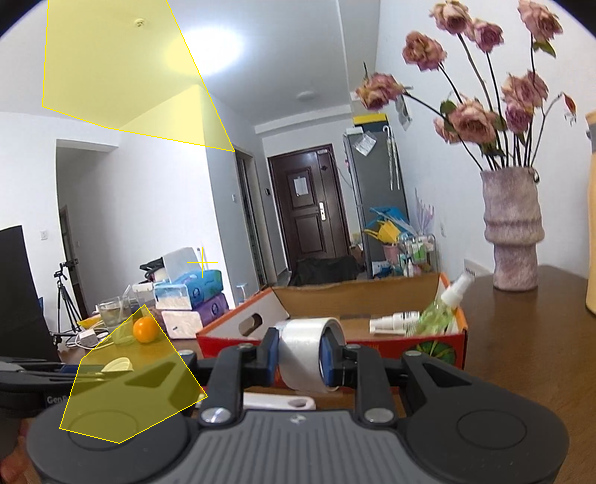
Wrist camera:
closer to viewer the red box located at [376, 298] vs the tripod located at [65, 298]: The red box.
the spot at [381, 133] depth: 2.73 m.
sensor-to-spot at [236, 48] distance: 2.02 m.
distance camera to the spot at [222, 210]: 2.99 m.
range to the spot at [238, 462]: 0.04 m.
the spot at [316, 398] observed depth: 0.29 m.
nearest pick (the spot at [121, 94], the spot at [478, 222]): The spot at [478, 222].
